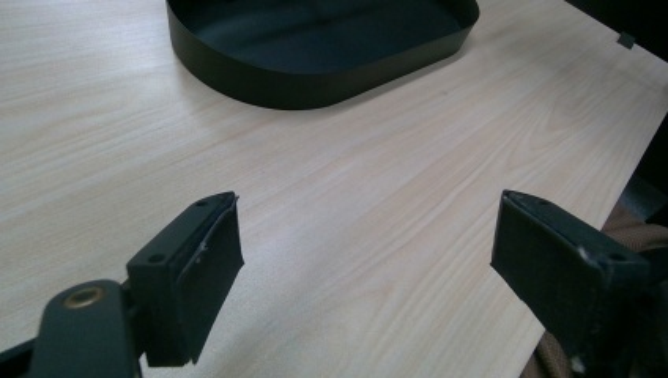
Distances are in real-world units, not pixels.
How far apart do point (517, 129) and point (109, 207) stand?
0.29 m

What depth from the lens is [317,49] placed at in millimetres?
270

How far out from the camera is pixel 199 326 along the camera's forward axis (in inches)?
2.90

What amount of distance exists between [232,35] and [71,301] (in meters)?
0.24

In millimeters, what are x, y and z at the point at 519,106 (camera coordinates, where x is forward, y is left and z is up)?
(301, -163, 73)

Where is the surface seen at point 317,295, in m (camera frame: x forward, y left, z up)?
(0.160, 0.008, -0.050)

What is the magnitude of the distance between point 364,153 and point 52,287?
0.17m

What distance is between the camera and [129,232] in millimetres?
155

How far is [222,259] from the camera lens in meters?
0.09

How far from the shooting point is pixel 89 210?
15.6 cm

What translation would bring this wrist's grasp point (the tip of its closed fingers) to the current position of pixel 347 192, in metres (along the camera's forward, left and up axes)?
(0.085, 0.002, 0.005)

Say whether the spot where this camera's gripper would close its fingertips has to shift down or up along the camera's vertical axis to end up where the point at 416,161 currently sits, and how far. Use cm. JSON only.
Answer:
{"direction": "up", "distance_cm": 2.6}

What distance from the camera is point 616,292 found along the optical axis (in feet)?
0.20

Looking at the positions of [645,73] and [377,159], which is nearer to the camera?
[377,159]

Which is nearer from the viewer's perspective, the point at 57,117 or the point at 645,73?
the point at 57,117

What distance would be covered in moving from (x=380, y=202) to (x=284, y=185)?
0.06 metres

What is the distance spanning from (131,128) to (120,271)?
83 millimetres

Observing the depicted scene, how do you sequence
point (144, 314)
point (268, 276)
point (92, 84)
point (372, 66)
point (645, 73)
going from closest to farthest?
point (144, 314)
point (268, 276)
point (92, 84)
point (372, 66)
point (645, 73)

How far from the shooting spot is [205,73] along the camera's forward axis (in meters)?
0.21

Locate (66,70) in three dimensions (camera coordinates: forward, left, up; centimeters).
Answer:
(19.8, 15.6, 7.0)

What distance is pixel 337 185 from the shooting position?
20.0 cm

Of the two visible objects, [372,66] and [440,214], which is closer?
[440,214]

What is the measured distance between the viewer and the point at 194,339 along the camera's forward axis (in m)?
0.07

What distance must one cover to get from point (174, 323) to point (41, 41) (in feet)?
0.76

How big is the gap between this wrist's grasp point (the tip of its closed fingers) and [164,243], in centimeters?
6.2

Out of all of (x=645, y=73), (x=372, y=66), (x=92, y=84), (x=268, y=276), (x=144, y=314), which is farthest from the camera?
(x=645, y=73)

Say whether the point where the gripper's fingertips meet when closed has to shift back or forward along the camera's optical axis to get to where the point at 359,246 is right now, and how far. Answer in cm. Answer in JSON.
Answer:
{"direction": "forward", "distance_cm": 6.7}
